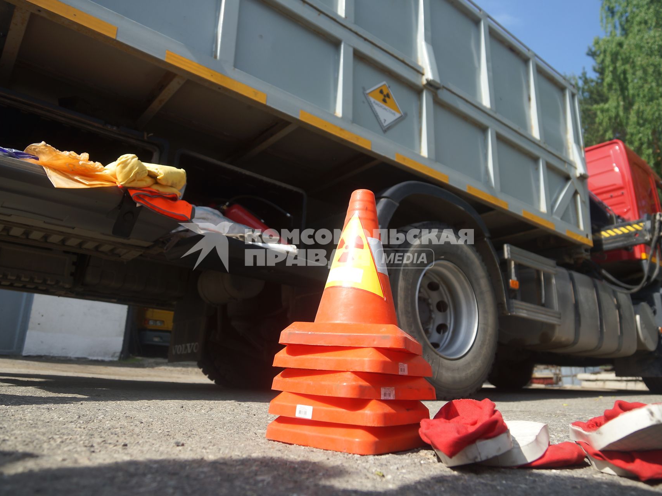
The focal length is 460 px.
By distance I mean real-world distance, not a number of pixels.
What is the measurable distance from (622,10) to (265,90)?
17.4 metres

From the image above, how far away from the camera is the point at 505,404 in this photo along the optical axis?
12.8 feet

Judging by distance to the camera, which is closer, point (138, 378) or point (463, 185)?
point (463, 185)

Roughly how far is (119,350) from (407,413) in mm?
11568

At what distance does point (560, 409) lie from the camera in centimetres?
365

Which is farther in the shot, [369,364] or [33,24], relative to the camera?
[33,24]

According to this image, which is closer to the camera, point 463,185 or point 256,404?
point 256,404

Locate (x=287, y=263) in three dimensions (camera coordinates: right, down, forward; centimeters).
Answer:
(-27, 10, 289)

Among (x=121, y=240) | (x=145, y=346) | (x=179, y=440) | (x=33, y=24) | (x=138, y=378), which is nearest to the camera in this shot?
(x=179, y=440)

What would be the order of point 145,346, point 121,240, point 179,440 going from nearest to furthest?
point 179,440
point 121,240
point 145,346

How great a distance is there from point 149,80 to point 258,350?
249 cm

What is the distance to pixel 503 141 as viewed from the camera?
14.2 feet

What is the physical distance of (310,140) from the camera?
318 cm

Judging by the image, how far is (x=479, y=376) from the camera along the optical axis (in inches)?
137

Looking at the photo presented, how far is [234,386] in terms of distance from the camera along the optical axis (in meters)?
4.43

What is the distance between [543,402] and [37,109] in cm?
464

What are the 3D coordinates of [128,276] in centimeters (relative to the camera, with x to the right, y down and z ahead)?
(-163, 23, 371)

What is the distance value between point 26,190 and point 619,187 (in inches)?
274

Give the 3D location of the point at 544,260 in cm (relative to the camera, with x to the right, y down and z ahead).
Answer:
(205, 13, 450)

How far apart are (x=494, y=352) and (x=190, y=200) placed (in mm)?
2576

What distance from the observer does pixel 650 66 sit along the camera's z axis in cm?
1329

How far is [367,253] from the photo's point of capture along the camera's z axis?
2374mm

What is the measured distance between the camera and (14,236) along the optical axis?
9.66 feet
